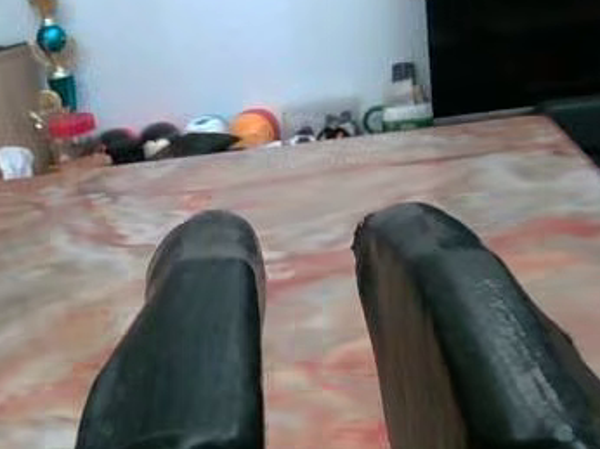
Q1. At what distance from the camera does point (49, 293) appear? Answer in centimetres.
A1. roughly 53.9 cm

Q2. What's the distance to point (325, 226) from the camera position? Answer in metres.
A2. roughly 0.622 m

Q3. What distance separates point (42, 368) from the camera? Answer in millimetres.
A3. roughly 417 mm

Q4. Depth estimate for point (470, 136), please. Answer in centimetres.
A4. roughly 83.4 cm

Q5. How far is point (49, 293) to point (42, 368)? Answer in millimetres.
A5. roughly 133 mm

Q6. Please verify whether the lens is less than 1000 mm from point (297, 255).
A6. yes

